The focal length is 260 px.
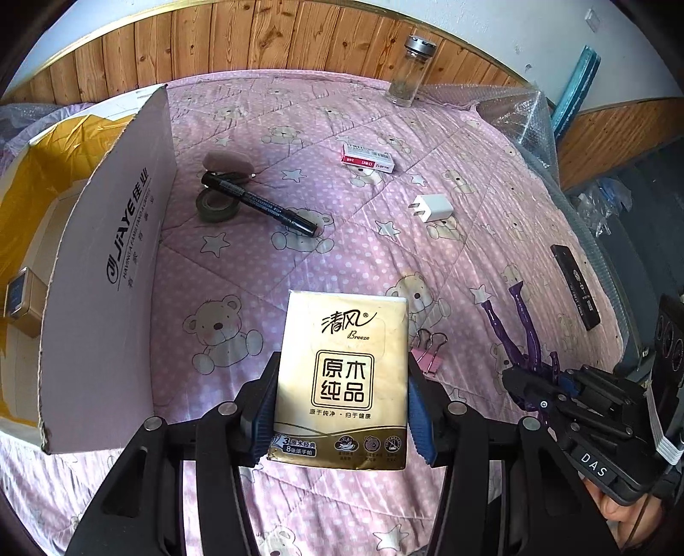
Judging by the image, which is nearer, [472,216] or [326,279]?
[326,279]

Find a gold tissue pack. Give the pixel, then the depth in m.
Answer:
[342, 380], 0.092 m

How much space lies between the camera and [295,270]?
22.9 cm

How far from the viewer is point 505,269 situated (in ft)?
0.987

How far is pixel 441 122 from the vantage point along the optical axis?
49.9 cm

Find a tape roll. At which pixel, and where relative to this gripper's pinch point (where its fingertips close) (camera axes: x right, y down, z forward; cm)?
[216,205], offset (-12.8, -12.1, 10.7)

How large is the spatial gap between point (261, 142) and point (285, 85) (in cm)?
25.8

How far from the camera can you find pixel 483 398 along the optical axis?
21.0 cm

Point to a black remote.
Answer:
(575, 286)

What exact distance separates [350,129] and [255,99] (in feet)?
0.645

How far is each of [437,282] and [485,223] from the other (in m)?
0.164

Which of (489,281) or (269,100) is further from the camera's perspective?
(269,100)

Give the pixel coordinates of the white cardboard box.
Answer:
(107, 239)

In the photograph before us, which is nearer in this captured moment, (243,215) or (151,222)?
(151,222)

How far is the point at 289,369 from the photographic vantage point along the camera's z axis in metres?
0.094

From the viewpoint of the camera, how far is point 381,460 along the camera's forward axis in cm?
8.0

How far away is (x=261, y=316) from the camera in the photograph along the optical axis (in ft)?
0.666

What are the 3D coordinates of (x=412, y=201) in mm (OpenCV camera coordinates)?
(89, -112, 311)

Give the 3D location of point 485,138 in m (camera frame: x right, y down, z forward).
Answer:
(0.385, -0.404, 0.540)

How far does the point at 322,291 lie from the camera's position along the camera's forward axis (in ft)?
0.741

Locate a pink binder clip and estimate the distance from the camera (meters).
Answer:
(425, 355), 0.219 meters

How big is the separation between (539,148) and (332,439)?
1047 mm

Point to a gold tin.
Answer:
(19, 295)
